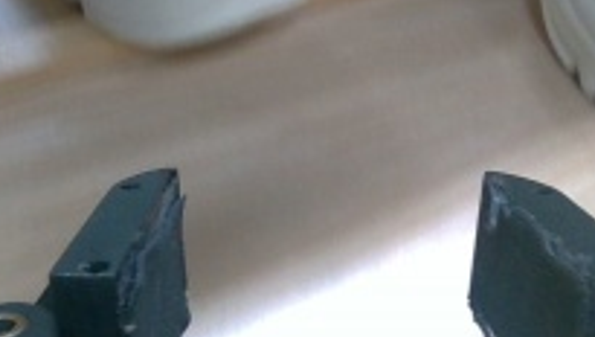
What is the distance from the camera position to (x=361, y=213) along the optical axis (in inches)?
7.86

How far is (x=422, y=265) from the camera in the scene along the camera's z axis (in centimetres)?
18.9

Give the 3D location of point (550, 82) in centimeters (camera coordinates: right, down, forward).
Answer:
(10.1, -3.4, 25.6)

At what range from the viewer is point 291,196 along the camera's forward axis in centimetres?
20.1

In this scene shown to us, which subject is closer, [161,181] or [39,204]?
[161,181]

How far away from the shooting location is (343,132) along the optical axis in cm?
22.3

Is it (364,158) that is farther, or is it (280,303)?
(364,158)

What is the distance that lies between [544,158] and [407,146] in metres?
0.050

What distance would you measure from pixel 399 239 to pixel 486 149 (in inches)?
2.19

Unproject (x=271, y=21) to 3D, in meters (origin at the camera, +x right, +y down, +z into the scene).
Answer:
(-0.011, -0.058, 0.260)

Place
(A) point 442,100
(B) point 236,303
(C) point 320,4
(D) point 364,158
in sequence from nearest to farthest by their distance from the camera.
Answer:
(B) point 236,303 → (D) point 364,158 → (A) point 442,100 → (C) point 320,4

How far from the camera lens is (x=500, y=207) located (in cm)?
10.2

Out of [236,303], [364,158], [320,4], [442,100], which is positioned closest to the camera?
[236,303]

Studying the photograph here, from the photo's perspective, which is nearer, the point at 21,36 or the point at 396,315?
the point at 396,315

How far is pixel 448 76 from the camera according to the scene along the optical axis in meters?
0.251

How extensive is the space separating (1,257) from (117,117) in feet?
0.205

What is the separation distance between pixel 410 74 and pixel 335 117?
0.042 metres

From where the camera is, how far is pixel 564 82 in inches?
10.15

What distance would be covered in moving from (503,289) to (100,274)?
0.208ft

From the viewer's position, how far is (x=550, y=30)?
0.271 meters

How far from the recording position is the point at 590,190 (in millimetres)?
220

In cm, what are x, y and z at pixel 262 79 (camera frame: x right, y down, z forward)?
(-1.3, -3.2, 23.6)

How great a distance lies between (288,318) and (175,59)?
0.113m
